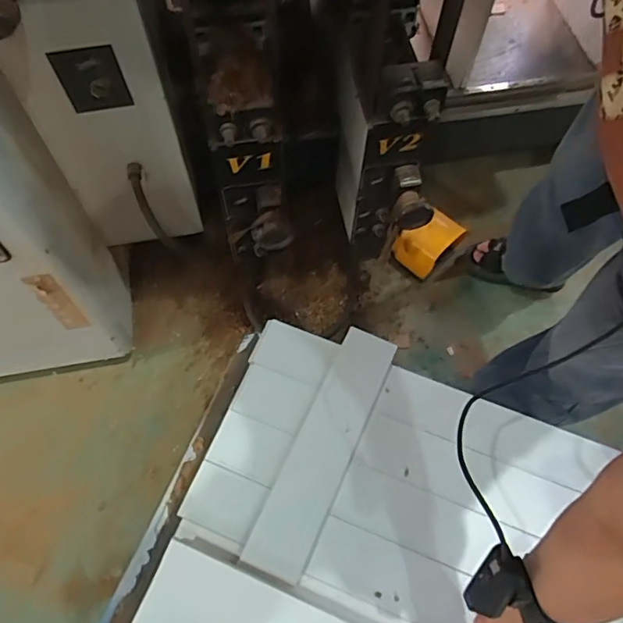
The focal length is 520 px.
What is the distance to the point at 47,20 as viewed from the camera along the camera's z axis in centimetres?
75.8

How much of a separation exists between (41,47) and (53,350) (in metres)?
0.567

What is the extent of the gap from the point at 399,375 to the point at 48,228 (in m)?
0.582

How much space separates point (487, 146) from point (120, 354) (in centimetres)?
104.6

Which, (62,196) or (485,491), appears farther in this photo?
(62,196)

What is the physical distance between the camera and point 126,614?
838mm

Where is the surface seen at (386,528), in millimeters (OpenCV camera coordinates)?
(100, 291, 695)

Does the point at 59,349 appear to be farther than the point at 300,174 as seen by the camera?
No

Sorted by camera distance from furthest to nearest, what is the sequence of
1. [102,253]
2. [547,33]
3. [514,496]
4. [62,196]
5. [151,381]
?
[547,33], [151,381], [102,253], [62,196], [514,496]

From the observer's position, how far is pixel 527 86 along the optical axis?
1213 millimetres

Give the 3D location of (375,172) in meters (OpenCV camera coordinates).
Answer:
(0.127, -0.274, 1.023)

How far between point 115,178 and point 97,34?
1.064ft

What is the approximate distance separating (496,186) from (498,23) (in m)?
0.410

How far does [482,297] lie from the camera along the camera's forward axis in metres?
1.305

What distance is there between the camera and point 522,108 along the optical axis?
4.035ft

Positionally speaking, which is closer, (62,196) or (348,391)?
(348,391)

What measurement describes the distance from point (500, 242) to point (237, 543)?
919 millimetres

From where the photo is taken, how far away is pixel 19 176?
0.726 m

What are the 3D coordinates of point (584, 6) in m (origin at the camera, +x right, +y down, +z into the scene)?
(0.686, -0.766, 1.306)

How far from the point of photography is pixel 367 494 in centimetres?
71.5

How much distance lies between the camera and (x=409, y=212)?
100.9cm

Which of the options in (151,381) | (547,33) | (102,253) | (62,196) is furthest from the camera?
(547,33)

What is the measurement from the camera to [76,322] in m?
0.984
